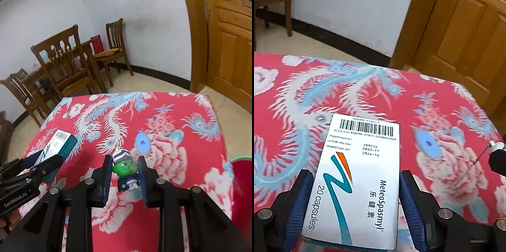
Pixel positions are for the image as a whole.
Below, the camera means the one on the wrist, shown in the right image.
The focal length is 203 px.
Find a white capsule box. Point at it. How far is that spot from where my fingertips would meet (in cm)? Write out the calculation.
Where the fingertips would meet: pixel (357, 175), depth: about 13.1 cm
White capsule box: pixel (359, 186), depth: about 11.0 cm
Ahead = object depth - fingertip depth = 11.0 - 13.1 = -2.1 cm
Right of the fingertips: about 0.1 cm
Down from the fingertips: about 0.1 cm
Distance = sqrt(ahead^2 + right^2 + down^2) = sqrt((-2.1)^2 + 0.1^2 + 0.1^2) = 2.1 cm
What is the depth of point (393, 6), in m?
1.155
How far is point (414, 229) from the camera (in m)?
0.082
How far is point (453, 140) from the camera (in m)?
0.282
